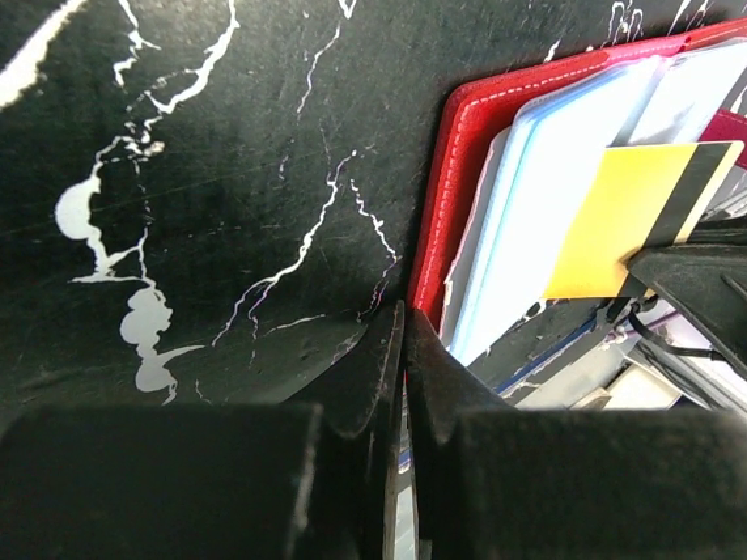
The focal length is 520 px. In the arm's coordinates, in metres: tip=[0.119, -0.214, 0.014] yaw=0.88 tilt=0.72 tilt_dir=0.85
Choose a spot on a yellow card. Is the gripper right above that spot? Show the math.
Yellow card: pixel (628, 213)
Where the gripper would land: (397, 309)
Offset right in the image ≈ 0.096 m
Offset up in the image ≈ -0.013 m (measured in the arm's xy plane; from this camera angle, the point appears above the landing spot)
Image right, in the arm's axes = (cos(yaw), sin(yaw)) = (cos(0.88), sin(0.88)) = (0.637, 0.771)
Image up, in the arm's axes = (-sin(yaw), cos(yaw)) = (-0.771, 0.637)
Move = offset right × image right + offset up × image up = 0.096 × (0.637, 0.771) + (-0.013) × (-0.771, 0.637) = (0.071, 0.066) m
Goal = tip + move = (0.119, -0.214) + (0.071, 0.066) = (0.190, -0.148) m
Distance to move = √(0.071² + 0.066²) = 0.097 m
Lined up (within 0.02 m)? 0.097 ≥ 0.02, so no
